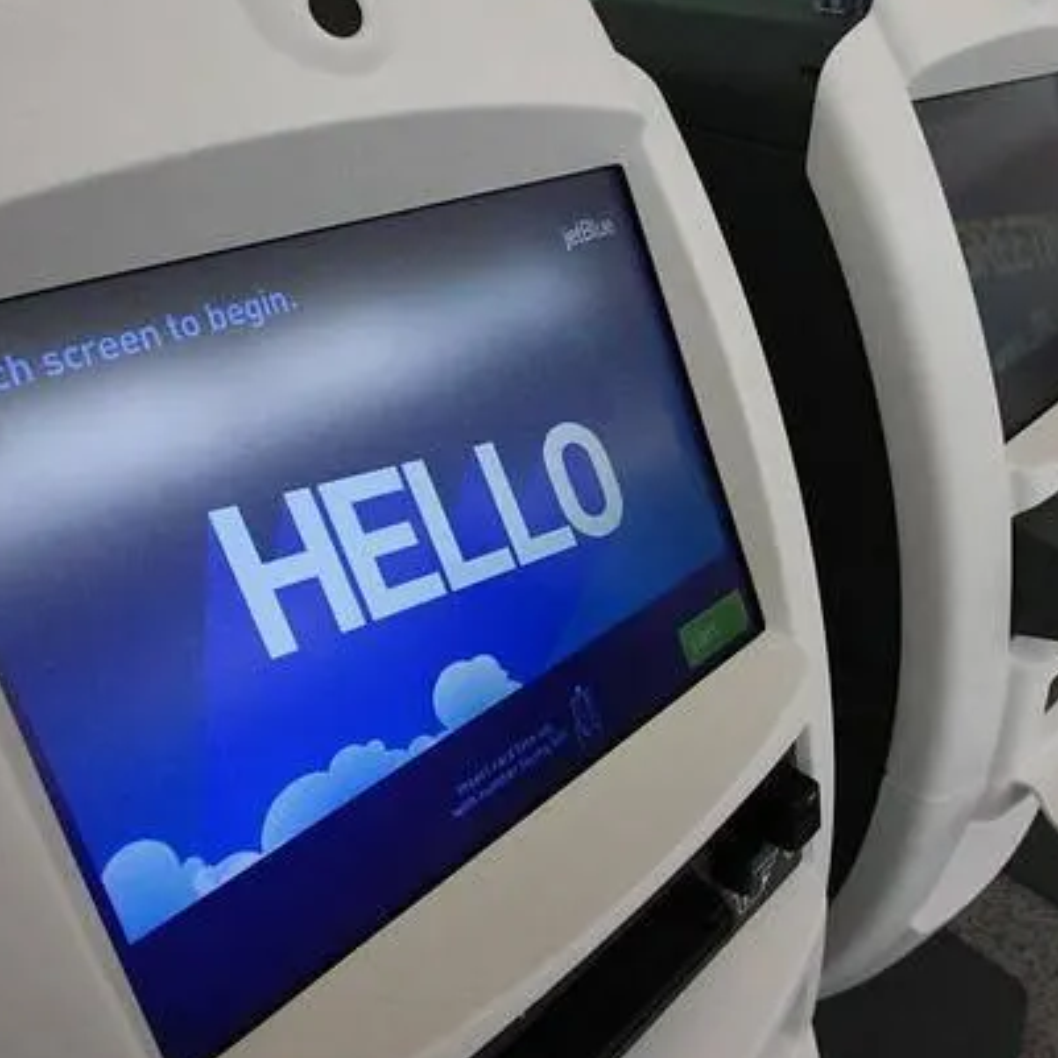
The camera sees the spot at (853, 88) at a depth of 82.1 centimeters.
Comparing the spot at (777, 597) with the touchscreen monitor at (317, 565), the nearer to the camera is the touchscreen monitor at (317, 565).
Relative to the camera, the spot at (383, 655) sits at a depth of 59.2 centimeters.
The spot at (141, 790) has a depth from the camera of 51.2 centimeters.
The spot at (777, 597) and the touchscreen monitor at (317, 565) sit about 29.1 centimeters from each other.
